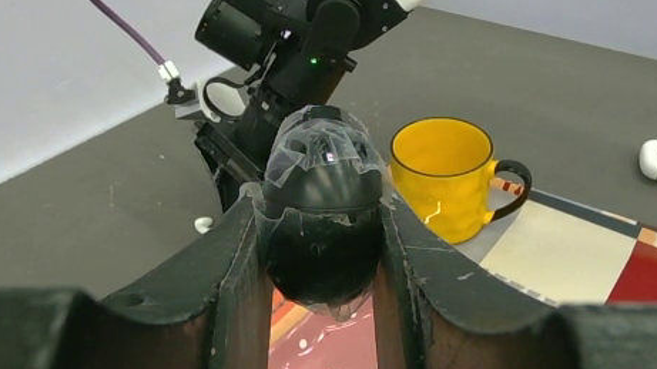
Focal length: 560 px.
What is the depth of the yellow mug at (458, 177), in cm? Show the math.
Physical span ~ 12.0 cm
Opposite edges: (406, 125), (500, 219)
Span in pixels = sqrt((500 - 406)**2 + (219 - 125)**2) = 133 px
Depth = focal length * physical span / span in pixels = 560 * 12.0 / 133 = 50.5 cm
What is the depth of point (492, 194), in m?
0.541
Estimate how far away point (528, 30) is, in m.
0.861
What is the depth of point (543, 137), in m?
0.624
